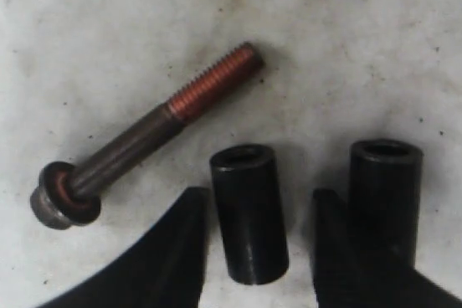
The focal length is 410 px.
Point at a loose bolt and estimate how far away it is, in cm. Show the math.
Location: (145, 136)
Opposite edges: (35, 215), (233, 91)
Apparent size = sqrt((233 - 35)^2 + (215 - 91)^2) = 234 px
Real size ≈ 6.3 cm
Depth = focal length * real size / apparent size = 410 * 6.3 / 234 = 11.0 cm
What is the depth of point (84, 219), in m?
0.12
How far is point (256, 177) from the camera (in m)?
0.10
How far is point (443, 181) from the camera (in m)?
0.12
